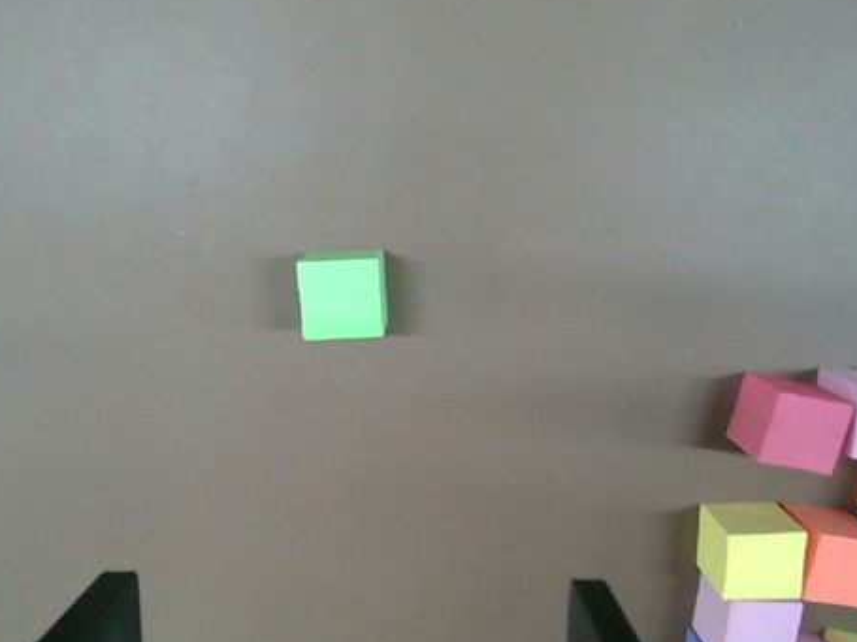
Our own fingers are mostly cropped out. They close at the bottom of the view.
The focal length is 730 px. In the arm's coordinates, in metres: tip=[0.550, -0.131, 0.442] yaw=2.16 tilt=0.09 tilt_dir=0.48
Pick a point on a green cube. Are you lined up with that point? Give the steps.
Green cube: pixel (341, 298)
Where the gripper would land: (394, 320)
Offset right in the image ~ -0.038 m
Offset up in the image ~ 0.026 m
Image right, in the arm's axes = (cos(yaw), sin(yaw)) = (cos(2.16), sin(2.16)) = (-0.556, 0.831)
Image up, in the arm's axes = (-sin(yaw), cos(yaw)) = (-0.831, -0.556)
Move = offset right * image right + offset up * image up = -0.038 * (-0.556, 0.831) + 0.026 * (-0.831, -0.556) = (0.000, -0.046) m
Goal = tip + move = (0.550, -0.131) + (0.000, -0.046) = (0.550, -0.177) m
Distance to move = sqrt(0.000**2 + (-0.046)**2) = 0.046 m
Lined up (within 0.02 m)? 0.046 >= 0.02, so no
